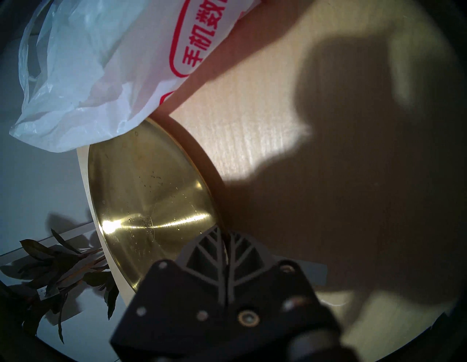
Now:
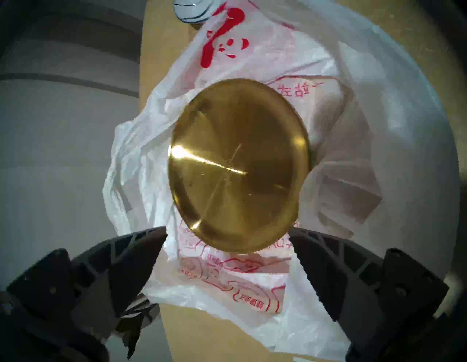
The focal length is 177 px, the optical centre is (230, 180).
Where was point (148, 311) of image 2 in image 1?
hidden
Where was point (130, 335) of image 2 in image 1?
[108, 291]
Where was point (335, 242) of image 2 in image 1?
on the gripper
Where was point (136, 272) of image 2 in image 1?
on the gripper
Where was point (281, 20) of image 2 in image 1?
out of view
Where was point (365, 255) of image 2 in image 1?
on the gripper
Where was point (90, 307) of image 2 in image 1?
on the gripper
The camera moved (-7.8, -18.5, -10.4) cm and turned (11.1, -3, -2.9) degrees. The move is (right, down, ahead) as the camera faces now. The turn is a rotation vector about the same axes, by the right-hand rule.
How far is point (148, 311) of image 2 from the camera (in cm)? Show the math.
In image 1: hidden, so can't triangulate
Estimated depth ~ 106.0 cm
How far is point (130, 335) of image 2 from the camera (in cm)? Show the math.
In image 1: (108, 291)
Lens distortion: too large to triangulate
Estimated depth ~ 86.5 cm
